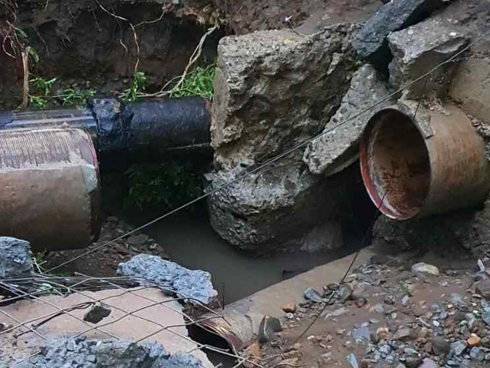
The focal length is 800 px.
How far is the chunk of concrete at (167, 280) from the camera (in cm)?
295.5
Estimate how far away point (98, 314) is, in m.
2.660
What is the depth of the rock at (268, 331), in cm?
442.2
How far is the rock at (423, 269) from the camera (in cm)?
453.5
